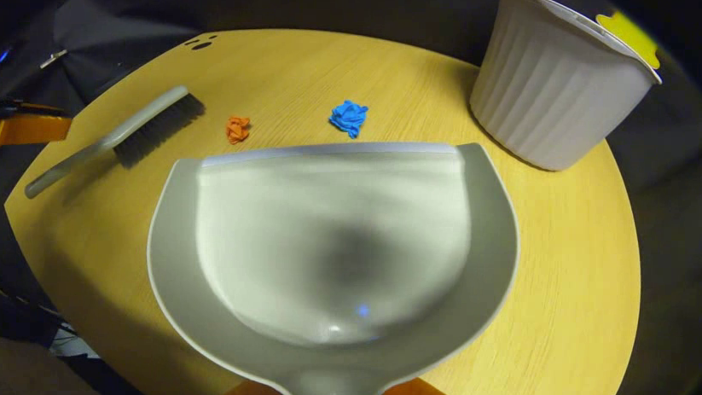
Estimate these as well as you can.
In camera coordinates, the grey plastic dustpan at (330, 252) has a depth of 16 cm.
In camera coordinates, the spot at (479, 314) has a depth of 11 cm.
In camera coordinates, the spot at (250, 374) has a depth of 9 cm.
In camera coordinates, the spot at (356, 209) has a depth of 17 cm.
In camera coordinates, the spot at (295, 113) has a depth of 33 cm.
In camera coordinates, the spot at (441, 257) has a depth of 16 cm.
